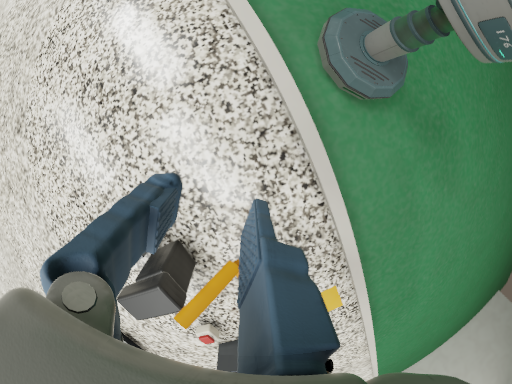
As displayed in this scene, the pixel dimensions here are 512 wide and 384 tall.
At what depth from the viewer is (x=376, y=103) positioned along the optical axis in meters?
1.019

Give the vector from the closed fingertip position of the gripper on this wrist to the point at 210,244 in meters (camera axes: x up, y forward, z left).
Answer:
(-0.057, 0.143, 0.058)

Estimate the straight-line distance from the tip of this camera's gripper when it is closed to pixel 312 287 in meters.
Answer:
0.084

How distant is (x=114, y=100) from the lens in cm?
21.5

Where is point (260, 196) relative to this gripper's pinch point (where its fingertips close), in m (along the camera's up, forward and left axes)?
(0.012, 0.123, -0.013)

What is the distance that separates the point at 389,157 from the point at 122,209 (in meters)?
1.406

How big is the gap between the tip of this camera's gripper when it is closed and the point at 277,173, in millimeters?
126

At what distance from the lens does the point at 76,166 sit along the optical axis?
0.783ft

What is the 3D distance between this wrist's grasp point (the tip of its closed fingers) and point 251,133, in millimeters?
131

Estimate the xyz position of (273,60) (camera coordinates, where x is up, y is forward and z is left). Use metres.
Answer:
(0.147, 0.201, -0.020)

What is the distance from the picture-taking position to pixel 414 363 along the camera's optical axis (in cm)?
268.9

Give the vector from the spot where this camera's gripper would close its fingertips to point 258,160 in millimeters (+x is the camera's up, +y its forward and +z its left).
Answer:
(56, 109, -10)

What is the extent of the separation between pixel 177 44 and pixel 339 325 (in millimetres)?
581

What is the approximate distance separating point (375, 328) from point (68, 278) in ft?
8.807

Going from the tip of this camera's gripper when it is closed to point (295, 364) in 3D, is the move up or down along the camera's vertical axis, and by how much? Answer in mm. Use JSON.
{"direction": "down", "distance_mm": 21}

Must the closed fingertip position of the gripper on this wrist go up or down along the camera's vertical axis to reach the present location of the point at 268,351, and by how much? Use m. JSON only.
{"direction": "down", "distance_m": 0.022}

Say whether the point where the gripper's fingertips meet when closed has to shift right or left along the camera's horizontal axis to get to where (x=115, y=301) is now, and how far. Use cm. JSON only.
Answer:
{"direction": "left", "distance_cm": 3.3}

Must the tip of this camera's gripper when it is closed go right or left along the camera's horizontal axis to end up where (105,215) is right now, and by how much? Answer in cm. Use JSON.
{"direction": "left", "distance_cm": 5.0}

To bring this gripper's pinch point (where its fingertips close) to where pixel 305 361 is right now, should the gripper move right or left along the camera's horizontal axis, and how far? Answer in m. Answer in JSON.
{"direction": "right", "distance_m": 0.018}

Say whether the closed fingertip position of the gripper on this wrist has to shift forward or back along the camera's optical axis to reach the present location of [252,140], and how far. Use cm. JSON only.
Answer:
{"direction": "forward", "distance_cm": 10.1}
